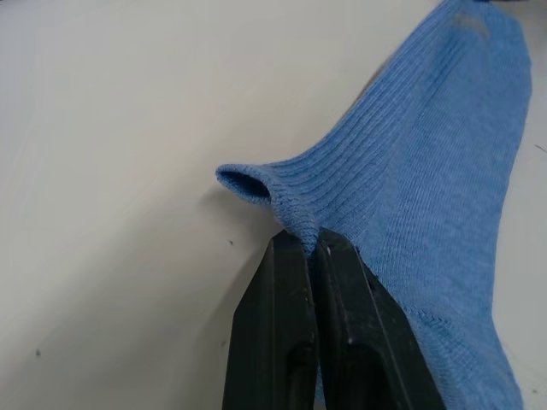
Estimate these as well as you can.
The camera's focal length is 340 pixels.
From the lens, the surface at [19, 336] is about 0.081 m away.
From the lens, the surface at [342, 163] is about 0.113 m away.
From the lens, the surface at [484, 69] is about 0.162 m away.
From the lens, the surface at [342, 317] is about 0.061 m away.
From the lens, the surface at [229, 251] is about 0.099 m away.
From the lens, the surface at [440, 67] is about 0.154 m away.
The straight-line distance between the surface at [342, 317] and the surface at [180, 392] is 0.047 m.
